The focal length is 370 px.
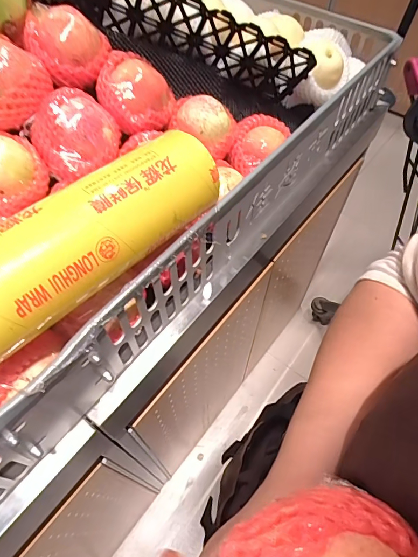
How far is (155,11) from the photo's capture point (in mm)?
485

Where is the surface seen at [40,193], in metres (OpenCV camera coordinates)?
(-0.191, -0.096, 0.418)

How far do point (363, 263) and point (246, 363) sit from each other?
29.14 inches

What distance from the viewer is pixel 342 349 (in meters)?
0.268

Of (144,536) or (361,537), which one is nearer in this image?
(361,537)

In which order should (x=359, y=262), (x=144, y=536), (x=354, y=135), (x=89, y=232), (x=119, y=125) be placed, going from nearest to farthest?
1. (x=89, y=232)
2. (x=119, y=125)
3. (x=354, y=135)
4. (x=144, y=536)
5. (x=359, y=262)

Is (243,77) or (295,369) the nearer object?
(243,77)

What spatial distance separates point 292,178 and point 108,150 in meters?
0.285

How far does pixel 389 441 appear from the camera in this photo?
0.192m

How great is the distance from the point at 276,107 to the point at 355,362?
52.5cm

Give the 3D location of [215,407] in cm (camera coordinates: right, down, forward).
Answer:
(2.4, 45.3, 130.0)

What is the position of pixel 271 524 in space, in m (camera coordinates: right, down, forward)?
(0.027, 0.105, 0.158)

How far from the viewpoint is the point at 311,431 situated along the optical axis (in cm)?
24.0

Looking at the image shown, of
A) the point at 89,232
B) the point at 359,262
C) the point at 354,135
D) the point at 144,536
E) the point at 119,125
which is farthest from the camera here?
the point at 359,262

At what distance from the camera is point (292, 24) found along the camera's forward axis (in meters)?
0.612

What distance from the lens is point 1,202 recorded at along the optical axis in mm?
396

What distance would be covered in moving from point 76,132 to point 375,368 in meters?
0.384

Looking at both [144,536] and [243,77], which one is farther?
[144,536]

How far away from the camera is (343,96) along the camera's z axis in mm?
563

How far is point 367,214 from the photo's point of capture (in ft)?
5.653

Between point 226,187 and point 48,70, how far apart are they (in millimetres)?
249

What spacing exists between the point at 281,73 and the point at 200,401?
1.028m

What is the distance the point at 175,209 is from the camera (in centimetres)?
36.7
